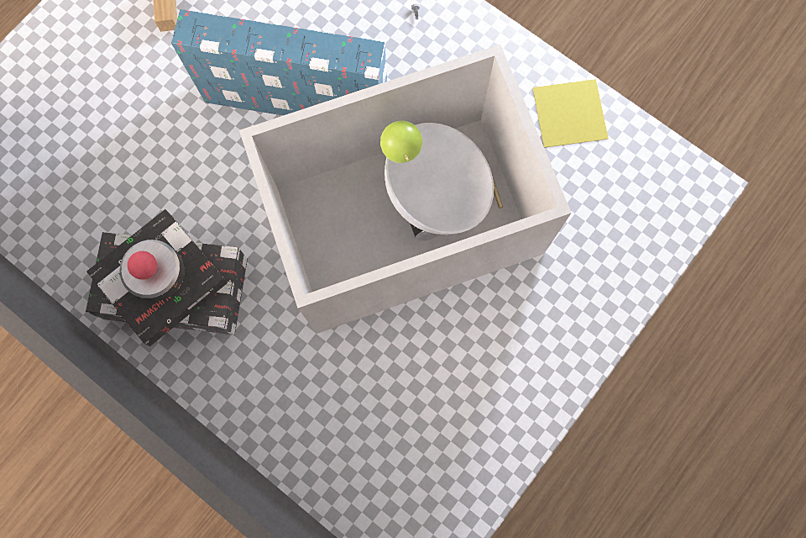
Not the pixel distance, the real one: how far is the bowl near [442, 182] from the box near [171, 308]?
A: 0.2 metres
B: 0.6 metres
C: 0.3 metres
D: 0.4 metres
D
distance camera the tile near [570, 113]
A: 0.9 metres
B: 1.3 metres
B
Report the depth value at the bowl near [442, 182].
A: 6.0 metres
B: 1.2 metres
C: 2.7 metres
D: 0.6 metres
B
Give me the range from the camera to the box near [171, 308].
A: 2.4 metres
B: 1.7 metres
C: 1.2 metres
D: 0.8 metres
C
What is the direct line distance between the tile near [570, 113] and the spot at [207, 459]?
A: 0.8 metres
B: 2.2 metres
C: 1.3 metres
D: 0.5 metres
A
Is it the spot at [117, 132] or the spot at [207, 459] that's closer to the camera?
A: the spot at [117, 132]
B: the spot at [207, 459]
B
